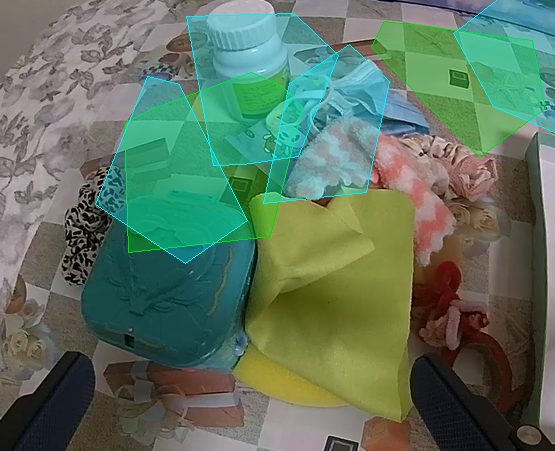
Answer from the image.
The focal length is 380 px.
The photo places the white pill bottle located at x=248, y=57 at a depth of 254 mm.
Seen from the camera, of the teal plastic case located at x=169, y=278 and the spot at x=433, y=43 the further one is the spot at x=433, y=43.
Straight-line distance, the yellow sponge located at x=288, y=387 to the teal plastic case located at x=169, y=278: 88 mm.
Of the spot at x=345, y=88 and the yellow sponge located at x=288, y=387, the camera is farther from the spot at x=345, y=88.
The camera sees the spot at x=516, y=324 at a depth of 211 mm.
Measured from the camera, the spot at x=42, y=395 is 70 mm away.
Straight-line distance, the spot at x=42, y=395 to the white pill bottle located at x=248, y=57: 249 mm.
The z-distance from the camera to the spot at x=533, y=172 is 242 mm.
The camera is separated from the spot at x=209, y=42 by 400 mm.
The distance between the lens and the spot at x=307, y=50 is 365 mm.
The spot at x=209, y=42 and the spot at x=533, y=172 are 365 mm apart.
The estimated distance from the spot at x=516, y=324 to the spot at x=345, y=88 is 202 mm.
